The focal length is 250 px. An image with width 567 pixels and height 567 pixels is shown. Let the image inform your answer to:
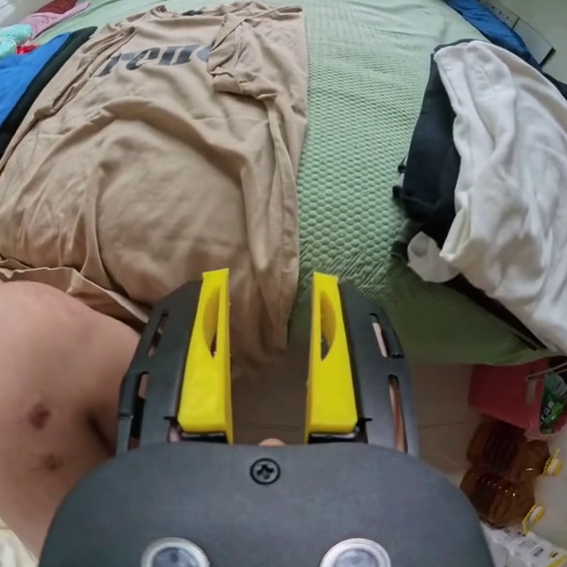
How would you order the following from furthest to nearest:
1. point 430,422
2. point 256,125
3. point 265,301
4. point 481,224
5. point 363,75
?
point 430,422 > point 363,75 > point 256,125 > point 265,301 > point 481,224

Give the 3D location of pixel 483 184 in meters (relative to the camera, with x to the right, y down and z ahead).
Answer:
(0.111, -0.054, 0.105)

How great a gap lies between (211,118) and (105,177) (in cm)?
11.3

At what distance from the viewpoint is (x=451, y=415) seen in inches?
23.46

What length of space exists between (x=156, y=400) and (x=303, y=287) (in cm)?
13.8

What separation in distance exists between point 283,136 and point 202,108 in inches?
3.55

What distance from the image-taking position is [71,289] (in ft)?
0.591

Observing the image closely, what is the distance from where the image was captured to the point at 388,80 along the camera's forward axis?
0.744 feet

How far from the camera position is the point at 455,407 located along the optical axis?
602 millimetres

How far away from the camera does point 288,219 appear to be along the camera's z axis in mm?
180

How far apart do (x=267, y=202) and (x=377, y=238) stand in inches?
3.56

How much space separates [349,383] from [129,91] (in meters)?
0.363

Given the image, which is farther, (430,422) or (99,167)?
(430,422)

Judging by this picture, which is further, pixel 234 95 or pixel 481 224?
pixel 234 95

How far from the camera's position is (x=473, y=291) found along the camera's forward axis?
17.8 centimetres

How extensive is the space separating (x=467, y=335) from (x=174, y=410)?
10.31 inches

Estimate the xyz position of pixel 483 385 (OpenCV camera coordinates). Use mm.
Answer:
(594, 300, 560)

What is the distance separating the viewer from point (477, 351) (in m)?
0.220

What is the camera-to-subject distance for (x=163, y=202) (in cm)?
17.9

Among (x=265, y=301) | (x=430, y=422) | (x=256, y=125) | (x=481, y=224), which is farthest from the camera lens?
(x=430, y=422)

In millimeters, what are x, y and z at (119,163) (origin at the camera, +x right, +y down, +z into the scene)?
(-149, -110, 180)

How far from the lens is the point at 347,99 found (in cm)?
21.3

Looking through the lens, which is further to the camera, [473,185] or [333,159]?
[333,159]
